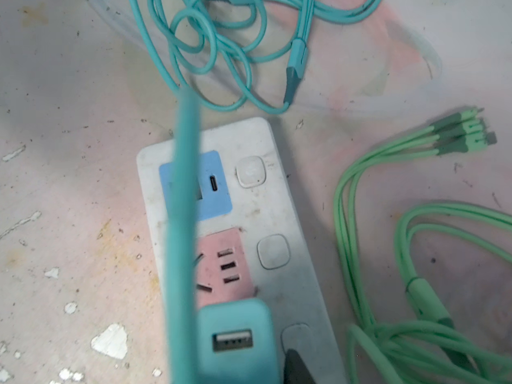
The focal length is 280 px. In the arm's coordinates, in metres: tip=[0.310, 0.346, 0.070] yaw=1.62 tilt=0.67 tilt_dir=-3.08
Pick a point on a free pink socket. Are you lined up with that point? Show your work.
Free pink socket: pixel (224, 282)
Spot straight below the gripper: (234, 367)
Error right in the image ≈ -0.006 m
Error up in the image ≈ 0.025 m
Image right, in the arm's axes = (cos(yaw), sin(yaw)) = (cos(1.62), sin(1.62)) = (-0.049, 0.999)
Image up, in the arm's axes = (-sin(yaw), cos(yaw)) = (-0.999, -0.049)
Move = error right × image right + error up × image up = -0.006 × (-0.049, 0.999) + 0.025 × (-0.999, -0.049) = (-0.025, -0.007) m
Goal = tip + move = (0.310, 0.346) + (-0.025, -0.007) = (0.285, 0.339) m
Distance to move = √((-0.025)² + (-0.007)²) = 0.026 m
Lined up (within 0.02 m)? 0.026 ≥ 0.02, so no
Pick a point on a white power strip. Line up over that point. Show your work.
White power strip: pixel (262, 214)
Spot straight below the gripper: (234, 367)
Error right in the image ≈ 0.015 m
Error up in the image ≈ 0.057 m
Image right, in the arm's axes = (cos(yaw), sin(yaw)) = (cos(1.62), sin(1.62)) = (-0.049, 0.999)
Image up, in the arm's axes = (-sin(yaw), cos(yaw)) = (-0.999, -0.049)
Move = error right × image right + error up × image up = 0.015 × (-0.049, 0.999) + 0.057 × (-0.999, -0.049) = (-0.058, 0.012) m
Goal = tip + move = (0.310, 0.346) + (-0.058, 0.012) = (0.252, 0.358) m
Distance to move = √((-0.058)² + 0.012²) = 0.059 m
Lined up to begin with (within 0.02 m)? 0.059 ≥ 0.02, so no
